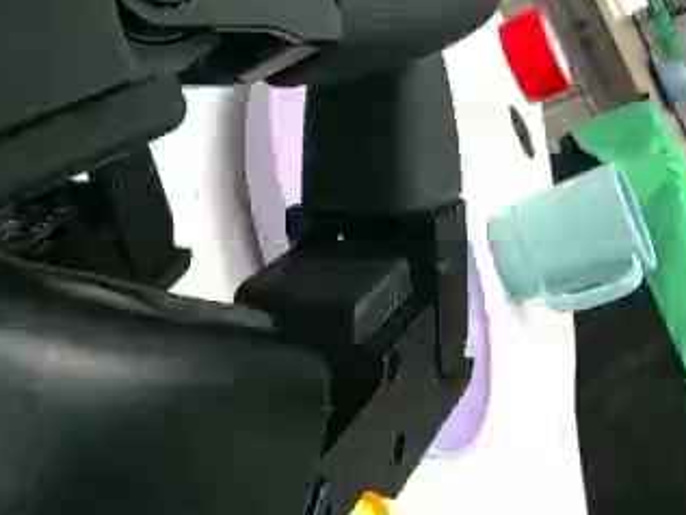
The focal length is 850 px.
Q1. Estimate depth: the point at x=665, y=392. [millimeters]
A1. Roughly 914 mm.

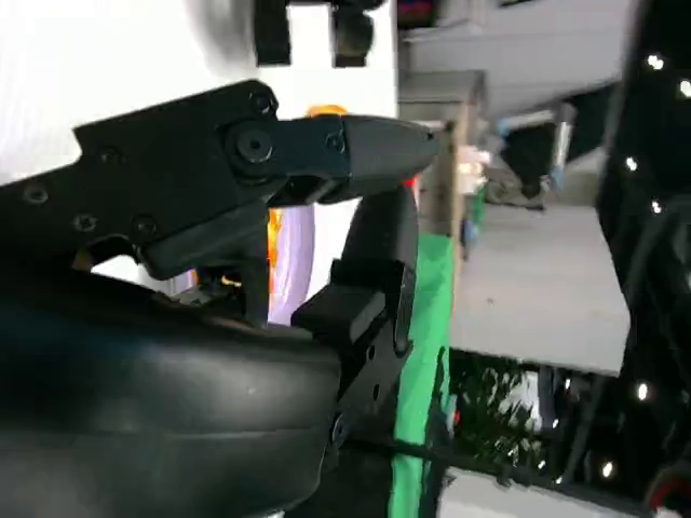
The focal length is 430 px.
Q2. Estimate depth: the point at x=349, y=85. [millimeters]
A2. Roughly 562 mm.

